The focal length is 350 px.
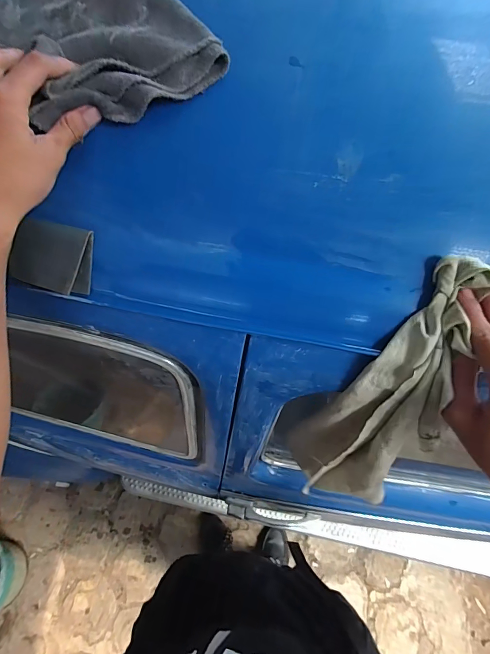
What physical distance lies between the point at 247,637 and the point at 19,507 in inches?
54.90

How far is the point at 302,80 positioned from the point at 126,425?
1570 millimetres

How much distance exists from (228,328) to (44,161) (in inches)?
7.51

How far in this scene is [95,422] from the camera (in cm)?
146.5

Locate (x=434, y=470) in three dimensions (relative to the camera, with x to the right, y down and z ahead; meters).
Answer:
(0.315, 0.239, 0.594)

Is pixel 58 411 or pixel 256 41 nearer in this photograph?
pixel 256 41

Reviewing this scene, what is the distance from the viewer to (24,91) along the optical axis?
0.25 metres

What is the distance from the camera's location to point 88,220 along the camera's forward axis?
0.29m

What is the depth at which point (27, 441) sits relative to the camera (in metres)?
0.70

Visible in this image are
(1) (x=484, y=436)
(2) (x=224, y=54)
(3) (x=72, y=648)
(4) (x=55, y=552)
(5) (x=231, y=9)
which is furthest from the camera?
(4) (x=55, y=552)

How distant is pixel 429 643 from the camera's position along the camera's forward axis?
1.17 meters

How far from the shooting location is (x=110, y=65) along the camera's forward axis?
0.28m

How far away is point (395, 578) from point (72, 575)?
1.16 meters

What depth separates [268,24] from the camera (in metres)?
0.31

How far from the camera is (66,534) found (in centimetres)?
131.4

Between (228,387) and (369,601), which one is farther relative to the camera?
(369,601)

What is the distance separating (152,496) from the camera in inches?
47.88

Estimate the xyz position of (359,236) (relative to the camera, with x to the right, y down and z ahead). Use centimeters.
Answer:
(9.2, -7.2, 28.7)

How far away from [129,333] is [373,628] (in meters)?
1.45

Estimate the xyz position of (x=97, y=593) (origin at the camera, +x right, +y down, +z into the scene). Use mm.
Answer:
(-523, 946, 1218)

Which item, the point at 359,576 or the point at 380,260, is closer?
the point at 380,260

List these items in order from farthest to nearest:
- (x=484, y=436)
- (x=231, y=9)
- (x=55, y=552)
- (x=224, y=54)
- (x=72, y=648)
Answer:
(x=55, y=552) → (x=72, y=648) → (x=231, y=9) → (x=224, y=54) → (x=484, y=436)

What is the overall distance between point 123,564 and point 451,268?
4.808ft
